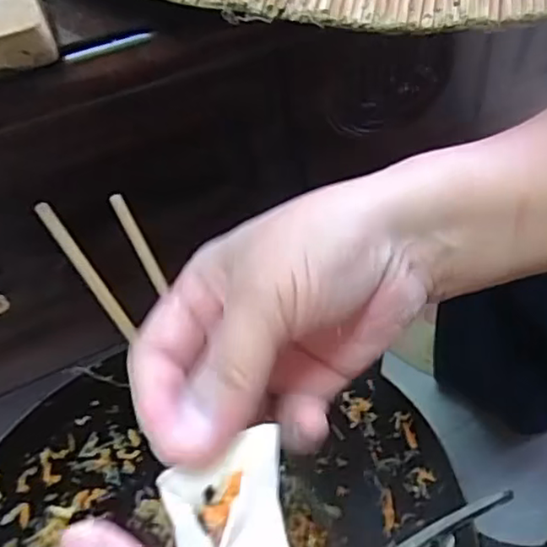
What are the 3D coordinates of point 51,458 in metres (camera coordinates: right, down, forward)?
(-0.131, 0.110, 0.431)

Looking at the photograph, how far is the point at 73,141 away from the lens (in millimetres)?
432

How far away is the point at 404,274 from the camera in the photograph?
22.7 cm

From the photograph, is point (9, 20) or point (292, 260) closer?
point (292, 260)

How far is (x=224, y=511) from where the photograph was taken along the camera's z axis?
19.6 cm

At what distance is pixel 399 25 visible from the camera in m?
0.308

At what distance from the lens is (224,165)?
19.72 inches

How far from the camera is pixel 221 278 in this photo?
0.236 meters

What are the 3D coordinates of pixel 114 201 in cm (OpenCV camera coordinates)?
(-10.1, -5.0, 42.8)

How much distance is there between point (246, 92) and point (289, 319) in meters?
0.293

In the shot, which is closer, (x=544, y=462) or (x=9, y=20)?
(x=9, y=20)

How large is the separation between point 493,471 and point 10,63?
0.618 meters

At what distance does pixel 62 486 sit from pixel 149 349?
24.2 cm

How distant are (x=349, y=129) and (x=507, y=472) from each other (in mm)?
432

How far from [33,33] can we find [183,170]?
0.183 metres

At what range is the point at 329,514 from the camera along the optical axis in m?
0.459

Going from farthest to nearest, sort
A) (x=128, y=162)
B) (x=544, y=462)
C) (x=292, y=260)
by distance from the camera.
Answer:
(x=544, y=462), (x=128, y=162), (x=292, y=260)

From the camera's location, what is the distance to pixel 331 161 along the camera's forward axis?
0.549 metres

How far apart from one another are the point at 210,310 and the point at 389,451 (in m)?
0.258

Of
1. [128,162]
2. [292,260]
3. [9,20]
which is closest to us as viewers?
[292,260]

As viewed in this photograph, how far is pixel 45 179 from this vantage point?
45.2 cm

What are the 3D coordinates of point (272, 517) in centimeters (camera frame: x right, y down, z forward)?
(0.2, 6.8, 18.9)
